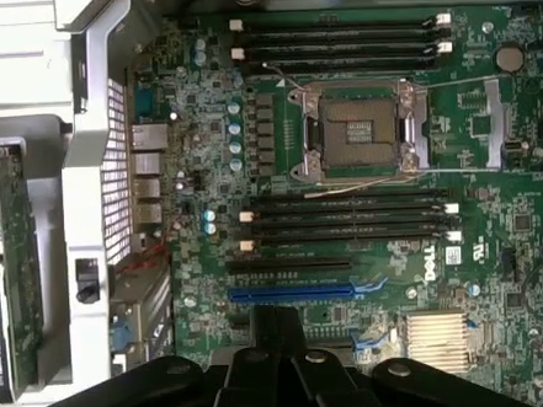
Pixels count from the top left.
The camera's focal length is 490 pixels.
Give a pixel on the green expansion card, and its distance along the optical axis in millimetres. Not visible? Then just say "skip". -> column 16, row 278, 304 millimeters
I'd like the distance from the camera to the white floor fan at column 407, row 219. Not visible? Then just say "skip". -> skip
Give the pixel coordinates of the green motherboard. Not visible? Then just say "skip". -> column 461, row 118
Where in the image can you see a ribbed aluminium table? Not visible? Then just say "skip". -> skip
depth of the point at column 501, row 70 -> Approximately 360 millimeters.
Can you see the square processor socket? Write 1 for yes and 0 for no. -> 1
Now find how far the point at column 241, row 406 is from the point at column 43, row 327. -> Approximately 322 millimeters.
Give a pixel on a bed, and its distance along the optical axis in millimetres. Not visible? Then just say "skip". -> skip
